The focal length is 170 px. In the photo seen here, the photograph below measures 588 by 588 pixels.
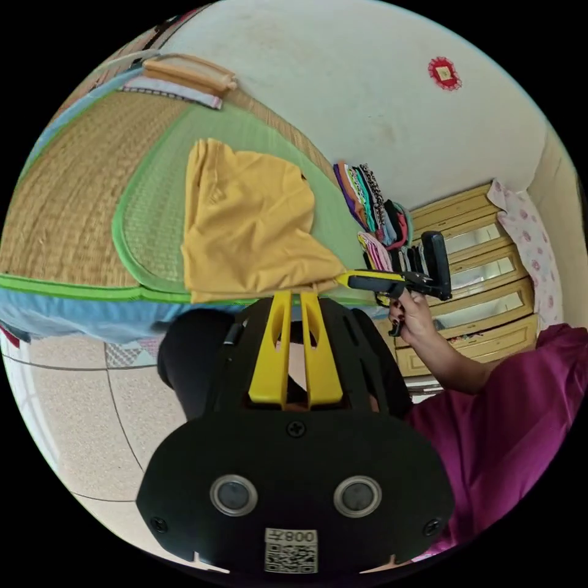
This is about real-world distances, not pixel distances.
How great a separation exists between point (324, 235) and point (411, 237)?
4.690 feet

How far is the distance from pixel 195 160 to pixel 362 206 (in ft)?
3.646

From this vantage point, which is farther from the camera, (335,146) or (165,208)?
(335,146)

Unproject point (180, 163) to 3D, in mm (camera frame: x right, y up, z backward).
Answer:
(-243, 281, -243)

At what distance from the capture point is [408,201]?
66.05 inches

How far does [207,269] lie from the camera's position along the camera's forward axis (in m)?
0.229

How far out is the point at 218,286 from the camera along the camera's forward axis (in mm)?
239

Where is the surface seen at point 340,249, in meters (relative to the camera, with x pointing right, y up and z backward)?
(0.202, 0.222, -0.752)

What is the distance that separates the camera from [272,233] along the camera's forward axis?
340 millimetres

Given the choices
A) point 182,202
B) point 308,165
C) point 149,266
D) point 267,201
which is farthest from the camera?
point 308,165

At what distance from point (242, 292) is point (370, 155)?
1621 mm

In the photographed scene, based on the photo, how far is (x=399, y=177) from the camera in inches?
51.94

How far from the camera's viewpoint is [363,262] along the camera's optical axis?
3.264 ft

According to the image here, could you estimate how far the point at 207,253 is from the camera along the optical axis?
0.234 metres

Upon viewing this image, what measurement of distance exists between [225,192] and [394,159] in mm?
1669

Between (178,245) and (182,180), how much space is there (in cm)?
15.4

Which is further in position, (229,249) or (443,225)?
(443,225)

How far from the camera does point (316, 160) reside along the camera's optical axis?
920mm

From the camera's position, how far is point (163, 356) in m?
0.225

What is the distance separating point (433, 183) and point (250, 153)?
214.1 cm

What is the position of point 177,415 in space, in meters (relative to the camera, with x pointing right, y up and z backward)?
(-0.581, -0.574, -0.608)

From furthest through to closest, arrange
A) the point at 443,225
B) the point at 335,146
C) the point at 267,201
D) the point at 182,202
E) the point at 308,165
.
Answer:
1. the point at 443,225
2. the point at 335,146
3. the point at 308,165
4. the point at 267,201
5. the point at 182,202

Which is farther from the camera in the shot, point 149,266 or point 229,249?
point 229,249
